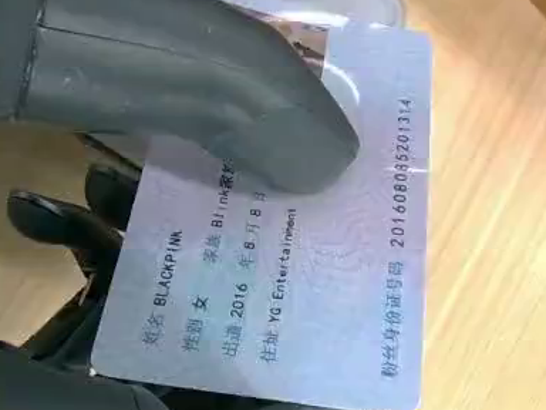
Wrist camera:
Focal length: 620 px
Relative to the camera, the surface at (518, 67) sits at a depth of 9 inches.
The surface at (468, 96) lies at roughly 9 inches from the camera.
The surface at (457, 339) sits 10 inches from the camera.
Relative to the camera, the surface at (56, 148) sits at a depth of 7 inches.
